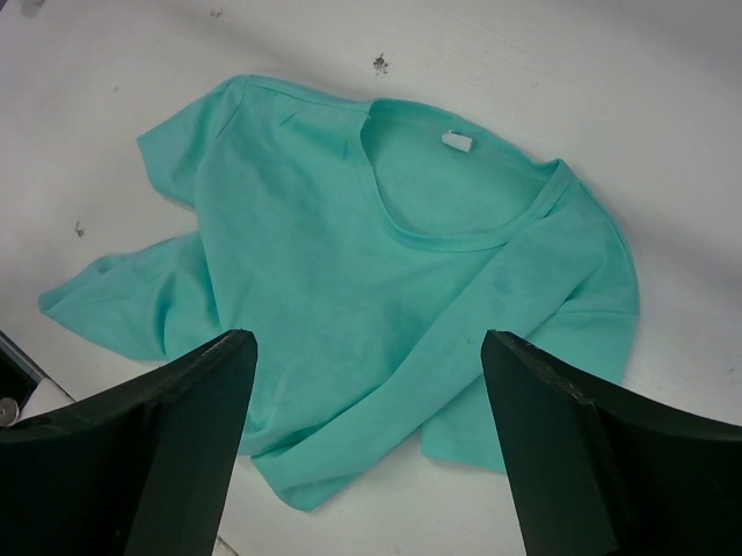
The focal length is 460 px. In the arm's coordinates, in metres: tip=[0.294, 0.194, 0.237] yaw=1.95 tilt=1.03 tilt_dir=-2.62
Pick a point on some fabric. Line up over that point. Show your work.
Fabric: pixel (369, 246)
Where the gripper would land: (431, 345)
Gap right in the picture ≈ -0.056 m
Gap up in the picture ≈ 0.086 m
Picture right, in the arm's axes = (cos(yaw), sin(yaw)) = (cos(1.95), sin(1.95)) = (-0.370, 0.929)
Picture up, in the arm's axes = (-sin(yaw), cos(yaw)) = (-0.929, -0.370)
Move = gap right * picture right + gap up * picture up = -0.056 * (-0.370, 0.929) + 0.086 * (-0.929, -0.370) = (-0.059, -0.084) m
New position = tip + move = (0.294, 0.194) + (-0.059, -0.084) = (0.235, 0.110) m
Distance to move = sqrt((-0.059)^2 + (-0.084)^2) = 0.103 m
Lined up before the move (within 0.02 m)? 0.103 >= 0.02, so no
